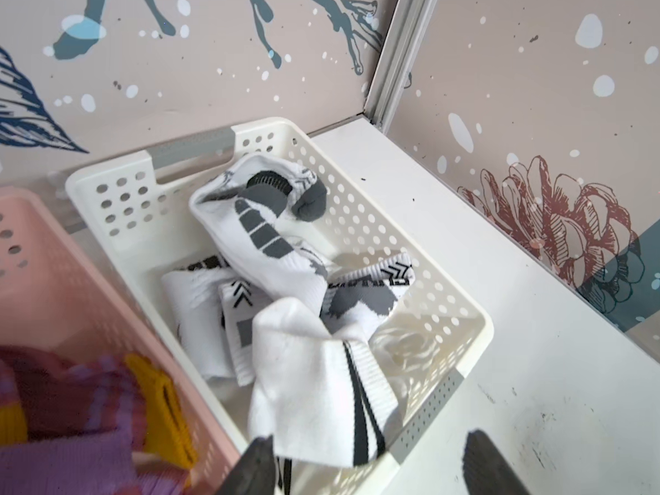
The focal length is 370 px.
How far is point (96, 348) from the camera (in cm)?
28.2
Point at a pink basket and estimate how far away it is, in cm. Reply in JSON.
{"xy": [4, 282], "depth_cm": 28.3}
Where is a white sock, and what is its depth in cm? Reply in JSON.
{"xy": [321, 400], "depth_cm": 22.2}
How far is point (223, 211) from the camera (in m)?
0.298
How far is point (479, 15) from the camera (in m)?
0.506
